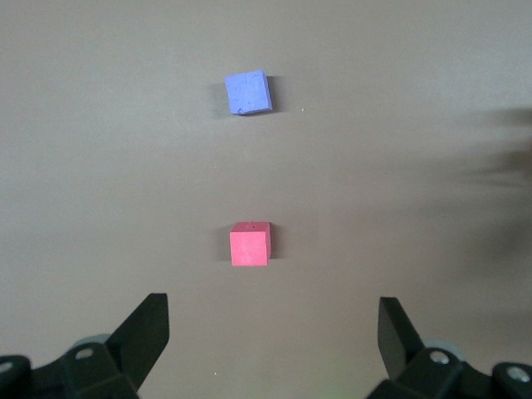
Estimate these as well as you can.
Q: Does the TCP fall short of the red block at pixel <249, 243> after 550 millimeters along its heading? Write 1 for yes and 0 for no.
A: 0
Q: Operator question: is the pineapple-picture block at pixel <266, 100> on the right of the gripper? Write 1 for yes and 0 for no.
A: I can't spot any pineapple-picture block.
